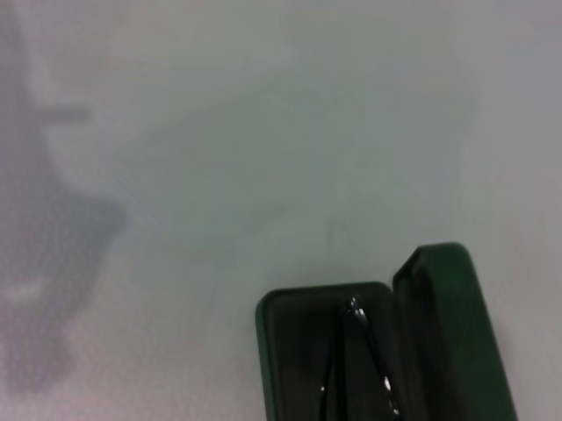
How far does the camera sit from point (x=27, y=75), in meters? around 0.274 m
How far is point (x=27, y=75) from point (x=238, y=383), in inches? around 7.4 in
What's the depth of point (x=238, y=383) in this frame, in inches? around 9.9 in
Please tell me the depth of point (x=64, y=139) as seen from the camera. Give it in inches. around 10.5 in
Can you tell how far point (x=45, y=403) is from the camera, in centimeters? around 22.5 cm
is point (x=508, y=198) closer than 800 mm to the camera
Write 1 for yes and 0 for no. 1
